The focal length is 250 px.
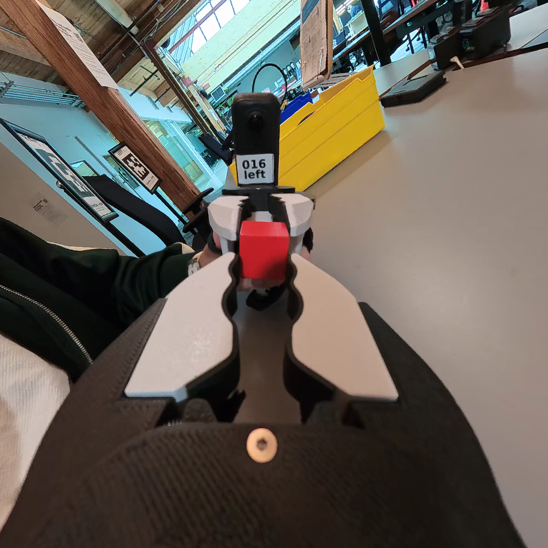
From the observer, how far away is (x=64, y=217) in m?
3.445

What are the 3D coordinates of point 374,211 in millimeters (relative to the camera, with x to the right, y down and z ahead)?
(119, -75, 305)

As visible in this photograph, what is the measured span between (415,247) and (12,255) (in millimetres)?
460

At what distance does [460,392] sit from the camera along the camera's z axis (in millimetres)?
139

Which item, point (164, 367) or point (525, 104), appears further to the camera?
point (525, 104)

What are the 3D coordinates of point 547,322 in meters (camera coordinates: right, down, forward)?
(0.143, 0.025, 0.139)

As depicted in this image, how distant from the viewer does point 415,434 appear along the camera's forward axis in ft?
0.192

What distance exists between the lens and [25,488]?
4.6cm

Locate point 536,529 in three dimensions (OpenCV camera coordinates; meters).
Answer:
(0.095, 0.093, 0.098)

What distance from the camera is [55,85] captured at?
14.304 ft

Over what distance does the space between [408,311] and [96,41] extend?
6689 millimetres

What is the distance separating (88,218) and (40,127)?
1635mm

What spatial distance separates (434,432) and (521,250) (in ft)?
0.590

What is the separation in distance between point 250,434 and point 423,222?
256 mm

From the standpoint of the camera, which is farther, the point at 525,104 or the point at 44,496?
the point at 525,104

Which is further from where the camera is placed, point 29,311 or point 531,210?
point 29,311

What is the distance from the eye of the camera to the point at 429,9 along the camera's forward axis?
2.018 meters

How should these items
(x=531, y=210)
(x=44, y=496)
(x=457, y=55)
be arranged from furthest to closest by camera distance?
(x=457, y=55)
(x=531, y=210)
(x=44, y=496)

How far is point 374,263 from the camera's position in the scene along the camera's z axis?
0.244 meters

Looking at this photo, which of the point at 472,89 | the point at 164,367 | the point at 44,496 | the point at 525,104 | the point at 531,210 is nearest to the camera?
the point at 44,496

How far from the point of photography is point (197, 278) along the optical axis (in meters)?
0.105

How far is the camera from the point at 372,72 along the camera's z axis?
0.423m

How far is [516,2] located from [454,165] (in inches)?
15.35
